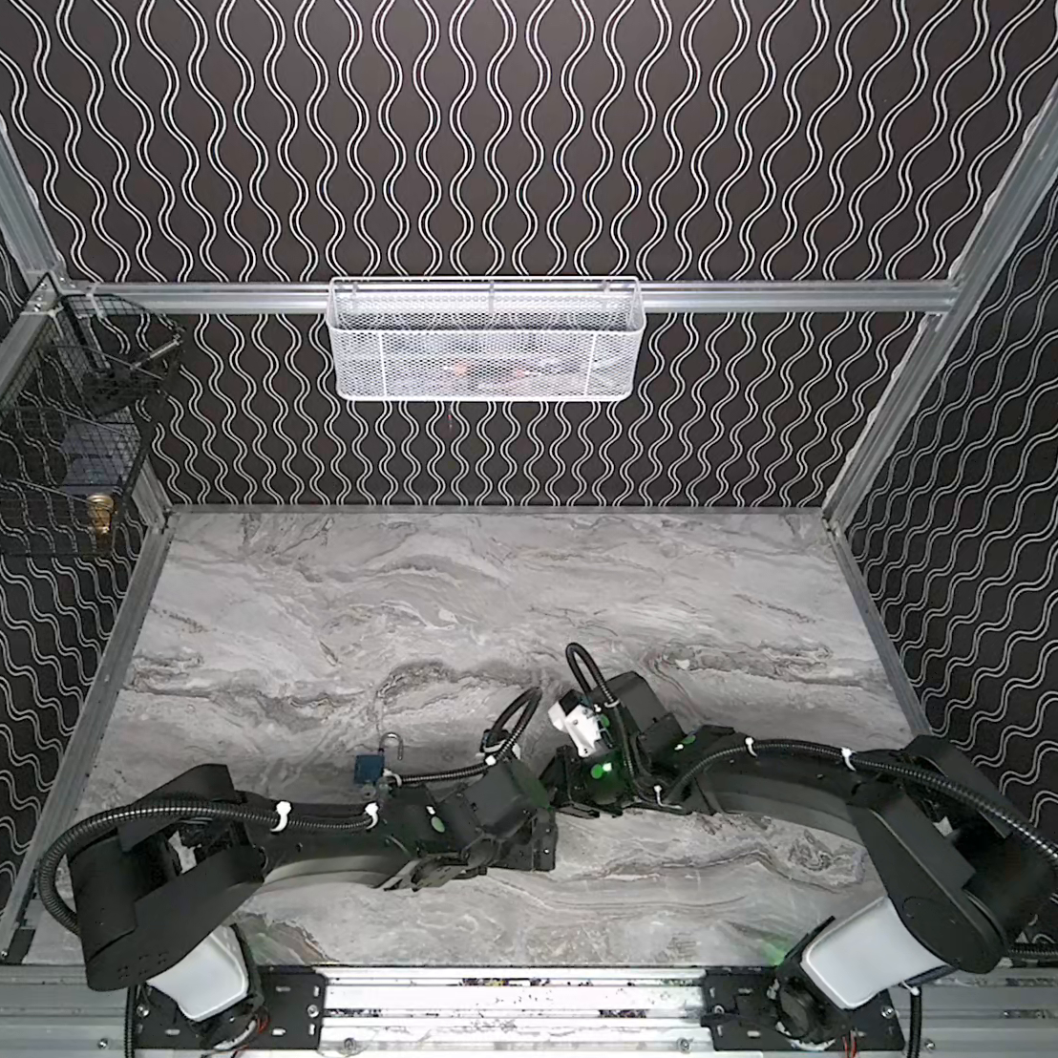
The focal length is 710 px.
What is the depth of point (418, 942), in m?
0.805
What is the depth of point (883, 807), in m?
0.473
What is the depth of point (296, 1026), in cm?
74.6
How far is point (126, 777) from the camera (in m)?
0.927
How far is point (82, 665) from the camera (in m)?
1.033
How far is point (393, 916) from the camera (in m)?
0.825
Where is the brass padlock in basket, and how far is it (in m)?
(100, 504), 0.826 m
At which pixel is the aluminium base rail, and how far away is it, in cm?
(365, 1017), 76.8 cm
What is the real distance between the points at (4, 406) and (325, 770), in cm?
56.8
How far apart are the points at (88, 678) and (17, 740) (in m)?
0.192
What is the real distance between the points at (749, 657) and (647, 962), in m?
0.456
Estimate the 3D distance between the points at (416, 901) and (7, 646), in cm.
57.7
